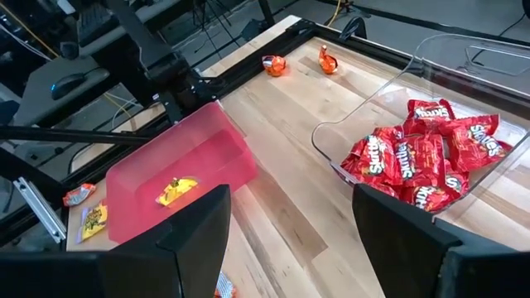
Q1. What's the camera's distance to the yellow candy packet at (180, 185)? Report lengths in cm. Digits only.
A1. 48.2

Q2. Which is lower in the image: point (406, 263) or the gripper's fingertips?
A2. Point (406, 263)

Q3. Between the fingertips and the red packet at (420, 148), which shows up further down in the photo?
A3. The fingertips

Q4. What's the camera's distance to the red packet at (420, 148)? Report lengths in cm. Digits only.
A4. 34.4

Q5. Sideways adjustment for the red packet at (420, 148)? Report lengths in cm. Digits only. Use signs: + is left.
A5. -18.1

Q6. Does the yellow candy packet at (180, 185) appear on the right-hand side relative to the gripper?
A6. No

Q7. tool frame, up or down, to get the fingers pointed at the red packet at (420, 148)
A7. down

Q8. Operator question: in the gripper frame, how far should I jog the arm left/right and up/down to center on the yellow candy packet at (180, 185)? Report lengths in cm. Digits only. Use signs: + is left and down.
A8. [17.2, 17.4]

